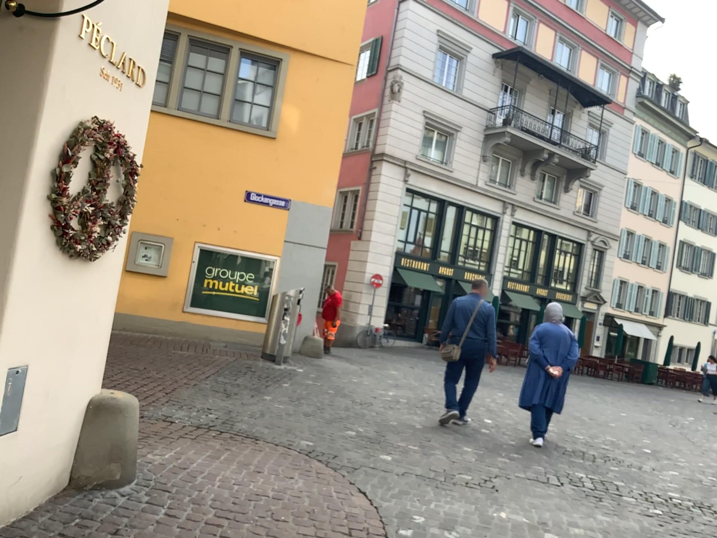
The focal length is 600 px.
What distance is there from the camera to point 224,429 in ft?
16.4

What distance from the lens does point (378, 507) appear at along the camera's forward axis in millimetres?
3795

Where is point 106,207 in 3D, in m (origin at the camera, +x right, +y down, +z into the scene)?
(-1.22, -0.31, 2.98)

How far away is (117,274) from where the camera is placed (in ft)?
10.7

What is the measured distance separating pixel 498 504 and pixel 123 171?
3.15 meters

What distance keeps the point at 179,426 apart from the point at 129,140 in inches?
103

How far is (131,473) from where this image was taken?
3398 millimetres

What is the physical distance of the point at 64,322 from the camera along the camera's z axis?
2.84 m

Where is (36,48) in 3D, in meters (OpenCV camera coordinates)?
(-1.28, -0.90, 2.44)

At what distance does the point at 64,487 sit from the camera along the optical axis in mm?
3107

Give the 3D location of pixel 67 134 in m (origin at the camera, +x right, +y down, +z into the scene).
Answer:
(-1.26, -0.59, 2.64)

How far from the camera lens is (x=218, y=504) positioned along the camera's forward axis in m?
3.35

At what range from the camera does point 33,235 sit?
8.23 feet

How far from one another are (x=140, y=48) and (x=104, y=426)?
201cm

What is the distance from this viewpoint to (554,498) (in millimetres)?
4219
